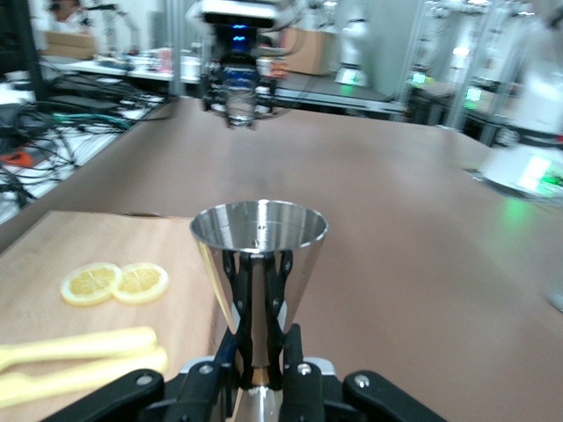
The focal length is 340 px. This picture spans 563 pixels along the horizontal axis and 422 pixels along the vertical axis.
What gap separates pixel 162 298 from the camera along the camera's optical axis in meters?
0.350

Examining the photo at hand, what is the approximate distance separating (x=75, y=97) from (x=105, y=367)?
1049mm

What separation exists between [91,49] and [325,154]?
2098mm

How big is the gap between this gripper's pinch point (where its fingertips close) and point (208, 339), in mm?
169

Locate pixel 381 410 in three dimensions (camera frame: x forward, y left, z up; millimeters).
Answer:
(96, -27, -56)

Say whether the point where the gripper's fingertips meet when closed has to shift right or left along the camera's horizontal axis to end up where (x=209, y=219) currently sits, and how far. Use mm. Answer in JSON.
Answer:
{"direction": "left", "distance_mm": 18}

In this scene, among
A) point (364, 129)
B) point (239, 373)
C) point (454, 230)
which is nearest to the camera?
point (239, 373)

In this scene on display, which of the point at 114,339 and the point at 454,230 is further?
the point at 454,230

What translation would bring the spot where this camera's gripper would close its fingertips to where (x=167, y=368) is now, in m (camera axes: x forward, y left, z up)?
(0.115, 0.086, -0.065)

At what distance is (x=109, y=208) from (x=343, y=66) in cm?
249.2

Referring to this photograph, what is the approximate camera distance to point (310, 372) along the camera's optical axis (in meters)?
0.117

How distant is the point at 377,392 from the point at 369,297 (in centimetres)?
32.7

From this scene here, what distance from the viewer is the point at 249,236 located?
13.9cm

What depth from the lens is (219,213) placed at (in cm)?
13.3

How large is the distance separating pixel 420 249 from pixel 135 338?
42.7 centimetres

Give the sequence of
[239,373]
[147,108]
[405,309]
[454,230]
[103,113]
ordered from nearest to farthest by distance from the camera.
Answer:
1. [239,373]
2. [405,309]
3. [454,230]
4. [103,113]
5. [147,108]

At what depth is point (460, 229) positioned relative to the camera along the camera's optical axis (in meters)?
0.619

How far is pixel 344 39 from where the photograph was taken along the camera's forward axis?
2.563 meters

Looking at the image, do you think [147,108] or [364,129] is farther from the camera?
[364,129]

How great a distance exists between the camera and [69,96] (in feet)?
3.420

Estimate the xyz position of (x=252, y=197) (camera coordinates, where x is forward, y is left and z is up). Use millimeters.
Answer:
(631, 60, 32)

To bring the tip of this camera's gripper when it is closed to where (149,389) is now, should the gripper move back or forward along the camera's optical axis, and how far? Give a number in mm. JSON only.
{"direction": "back", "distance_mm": 59}

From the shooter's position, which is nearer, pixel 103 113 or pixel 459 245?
pixel 459 245

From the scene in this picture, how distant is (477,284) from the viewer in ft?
1.546

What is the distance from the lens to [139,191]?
1.971 ft

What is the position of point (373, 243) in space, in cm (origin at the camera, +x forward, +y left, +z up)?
(53.8, -14.0, -4.5)

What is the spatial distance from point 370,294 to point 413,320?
0.186 feet
